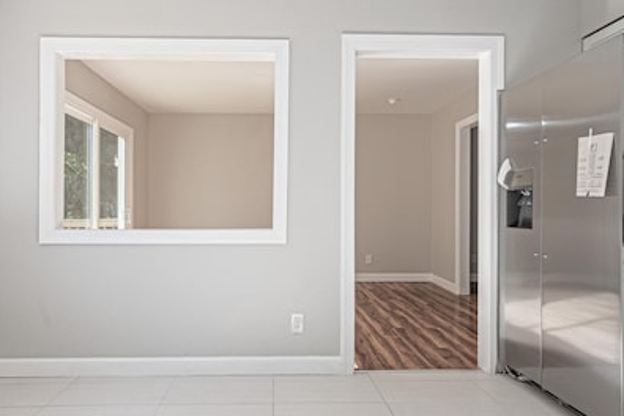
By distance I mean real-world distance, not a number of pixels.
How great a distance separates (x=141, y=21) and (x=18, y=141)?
3.49 feet

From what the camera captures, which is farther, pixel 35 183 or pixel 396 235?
pixel 396 235

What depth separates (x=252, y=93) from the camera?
23.0 ft

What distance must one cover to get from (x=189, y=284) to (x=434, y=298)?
154 inches

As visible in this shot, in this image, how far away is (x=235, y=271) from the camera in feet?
11.4

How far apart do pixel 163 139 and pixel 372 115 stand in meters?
3.18

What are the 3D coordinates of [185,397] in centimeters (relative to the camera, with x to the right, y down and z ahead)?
(-70, 104, 301)

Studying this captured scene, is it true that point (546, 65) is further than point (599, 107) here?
Yes

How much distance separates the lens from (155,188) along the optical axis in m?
8.41

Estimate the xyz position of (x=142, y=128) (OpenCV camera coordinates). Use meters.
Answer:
(-2.46, -1.16, 7.97)

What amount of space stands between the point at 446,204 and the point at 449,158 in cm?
62

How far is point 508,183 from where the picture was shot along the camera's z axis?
341 centimetres

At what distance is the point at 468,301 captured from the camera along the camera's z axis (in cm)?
648

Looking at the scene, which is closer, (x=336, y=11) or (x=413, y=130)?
(x=336, y=11)

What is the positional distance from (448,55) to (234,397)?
8.12 feet

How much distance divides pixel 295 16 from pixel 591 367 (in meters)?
2.51

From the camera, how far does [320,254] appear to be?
138 inches

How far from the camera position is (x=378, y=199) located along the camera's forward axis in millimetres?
8159

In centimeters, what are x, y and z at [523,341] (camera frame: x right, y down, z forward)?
(120, 76, 324)

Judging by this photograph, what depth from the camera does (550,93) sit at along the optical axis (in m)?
2.97

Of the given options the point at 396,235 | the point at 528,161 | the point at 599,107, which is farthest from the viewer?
the point at 396,235

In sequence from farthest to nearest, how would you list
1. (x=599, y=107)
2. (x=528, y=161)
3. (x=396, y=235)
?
(x=396, y=235)
(x=528, y=161)
(x=599, y=107)

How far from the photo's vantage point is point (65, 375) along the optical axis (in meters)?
3.37
